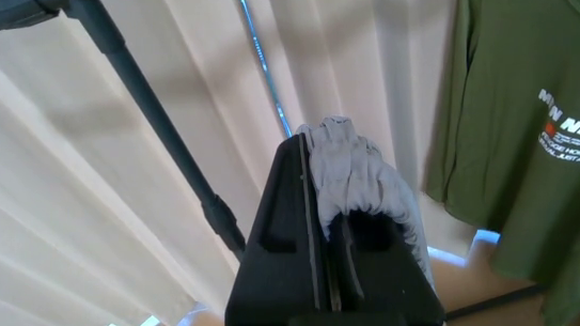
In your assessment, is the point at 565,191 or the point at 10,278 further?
the point at 10,278

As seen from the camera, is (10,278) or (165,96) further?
(10,278)

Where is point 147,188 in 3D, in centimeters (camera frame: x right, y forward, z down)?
(-30.3, 73.5, 5.4)

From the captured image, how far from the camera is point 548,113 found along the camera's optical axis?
44.4 centimetres

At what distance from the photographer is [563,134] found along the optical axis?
43.4 centimetres

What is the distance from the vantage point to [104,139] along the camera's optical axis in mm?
623

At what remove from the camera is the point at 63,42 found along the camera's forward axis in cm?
48.8

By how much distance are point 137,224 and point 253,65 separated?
49.1 centimetres

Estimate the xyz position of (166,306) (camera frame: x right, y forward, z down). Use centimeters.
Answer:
(-41.0, 113.7, 47.4)

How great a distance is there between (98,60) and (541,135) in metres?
0.649

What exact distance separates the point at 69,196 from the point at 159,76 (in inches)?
14.07

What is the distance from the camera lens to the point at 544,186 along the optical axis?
501 mm

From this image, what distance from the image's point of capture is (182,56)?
56.2 centimetres

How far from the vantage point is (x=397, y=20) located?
50.9 centimetres

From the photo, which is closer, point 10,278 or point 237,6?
point 237,6

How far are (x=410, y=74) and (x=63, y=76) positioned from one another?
56.2cm

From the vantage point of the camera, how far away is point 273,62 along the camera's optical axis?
1.832 ft

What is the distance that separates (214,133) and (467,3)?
0.471 m

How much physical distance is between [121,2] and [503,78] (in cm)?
54.0

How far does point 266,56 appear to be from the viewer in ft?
1.807

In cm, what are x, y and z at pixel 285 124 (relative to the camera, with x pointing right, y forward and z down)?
(-0.8, 67.2, -7.5)
